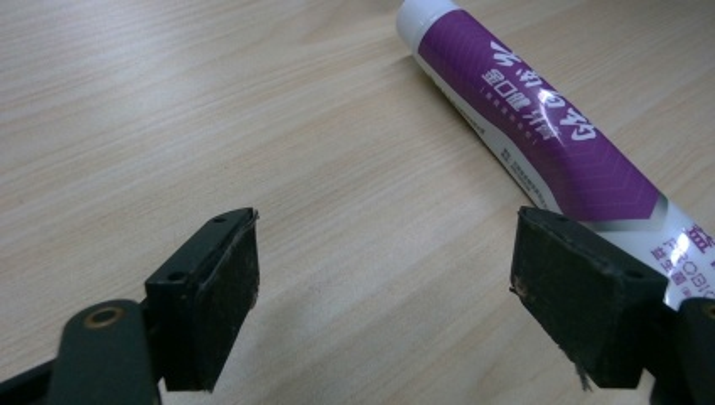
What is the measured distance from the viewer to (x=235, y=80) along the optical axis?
17.5cm

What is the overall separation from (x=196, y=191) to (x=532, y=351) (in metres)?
0.129

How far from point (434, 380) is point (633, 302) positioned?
0.204 ft

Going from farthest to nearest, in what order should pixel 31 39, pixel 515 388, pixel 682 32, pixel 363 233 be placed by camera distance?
pixel 682 32 > pixel 31 39 > pixel 363 233 > pixel 515 388

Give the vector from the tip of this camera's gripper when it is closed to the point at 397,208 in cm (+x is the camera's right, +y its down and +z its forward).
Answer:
(0.5, -0.4, 2.7)

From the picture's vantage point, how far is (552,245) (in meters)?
0.077

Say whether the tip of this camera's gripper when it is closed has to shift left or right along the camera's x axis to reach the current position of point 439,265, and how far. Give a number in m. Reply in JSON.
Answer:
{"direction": "right", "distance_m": 0.018}

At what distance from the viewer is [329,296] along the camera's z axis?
0.119 m

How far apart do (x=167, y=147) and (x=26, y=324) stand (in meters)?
0.075

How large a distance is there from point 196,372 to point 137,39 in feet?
0.624

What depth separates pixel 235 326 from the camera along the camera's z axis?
0.079 metres

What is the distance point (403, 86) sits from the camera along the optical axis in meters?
0.179

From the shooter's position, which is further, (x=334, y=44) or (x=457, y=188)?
(x=334, y=44)

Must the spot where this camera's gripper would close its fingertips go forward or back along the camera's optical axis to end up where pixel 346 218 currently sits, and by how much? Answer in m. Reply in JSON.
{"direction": "forward", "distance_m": 0.023}

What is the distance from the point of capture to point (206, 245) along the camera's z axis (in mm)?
73

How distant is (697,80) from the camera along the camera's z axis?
19.5 cm

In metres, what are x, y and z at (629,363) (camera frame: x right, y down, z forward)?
(0.048, 0.028, 0.063)

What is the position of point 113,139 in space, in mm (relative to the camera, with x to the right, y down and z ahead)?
(-101, -26, 151)

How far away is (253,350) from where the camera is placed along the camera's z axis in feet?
0.357

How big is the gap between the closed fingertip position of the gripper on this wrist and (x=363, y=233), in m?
0.023

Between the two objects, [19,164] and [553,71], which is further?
[553,71]

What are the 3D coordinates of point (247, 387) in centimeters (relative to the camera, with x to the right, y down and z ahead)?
(-3.1, 5.3, 10.3)

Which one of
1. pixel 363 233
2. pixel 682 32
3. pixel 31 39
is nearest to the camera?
pixel 363 233

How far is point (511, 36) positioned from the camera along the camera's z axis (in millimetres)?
208

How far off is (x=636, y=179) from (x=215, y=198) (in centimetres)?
14.5

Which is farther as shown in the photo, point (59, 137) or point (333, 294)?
point (59, 137)

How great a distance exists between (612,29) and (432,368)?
231 mm
